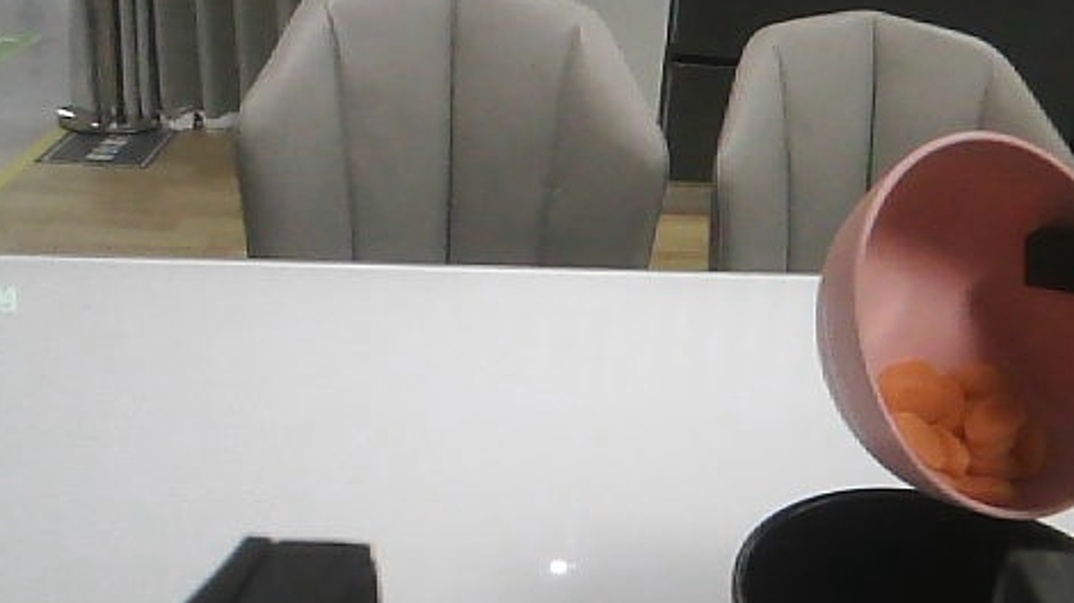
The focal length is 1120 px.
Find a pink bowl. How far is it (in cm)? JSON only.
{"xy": [926, 256], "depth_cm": 40.5}
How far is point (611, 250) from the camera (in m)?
1.265
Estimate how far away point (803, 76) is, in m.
1.318
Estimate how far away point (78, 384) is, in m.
0.669
